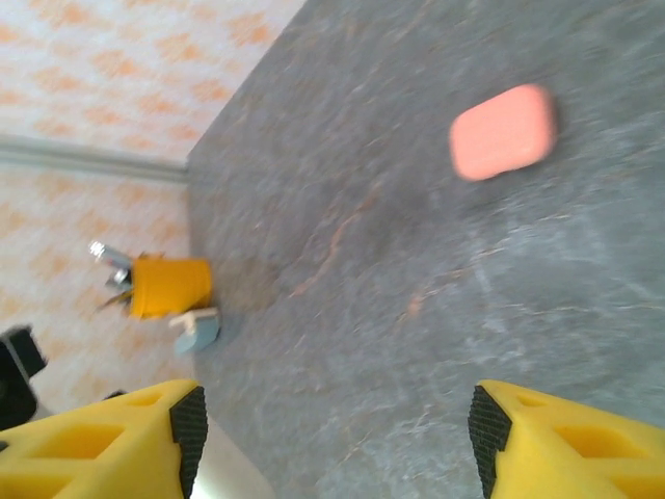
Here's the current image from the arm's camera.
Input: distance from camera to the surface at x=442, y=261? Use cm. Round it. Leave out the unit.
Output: 28
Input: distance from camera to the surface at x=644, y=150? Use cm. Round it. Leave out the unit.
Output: 19
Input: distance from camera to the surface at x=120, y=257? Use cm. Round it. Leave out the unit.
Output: 61
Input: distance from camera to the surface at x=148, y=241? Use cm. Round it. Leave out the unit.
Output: 79
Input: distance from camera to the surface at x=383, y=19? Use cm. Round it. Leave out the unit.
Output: 34
